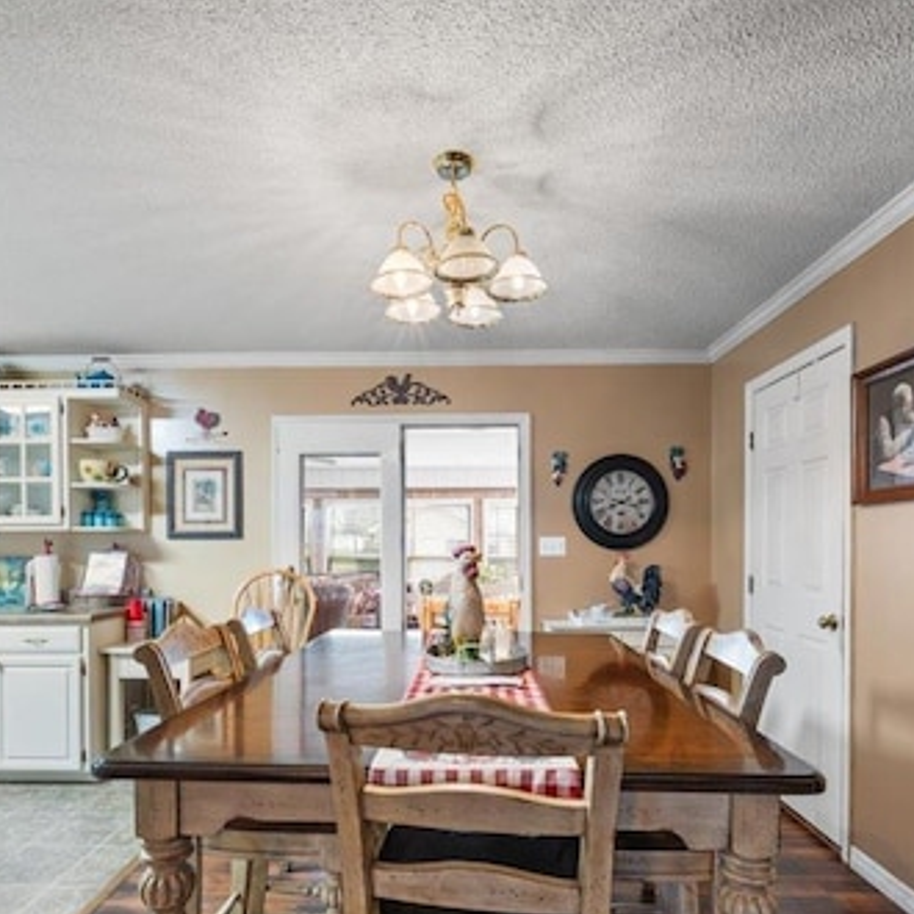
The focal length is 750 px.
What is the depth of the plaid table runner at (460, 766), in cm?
125.7
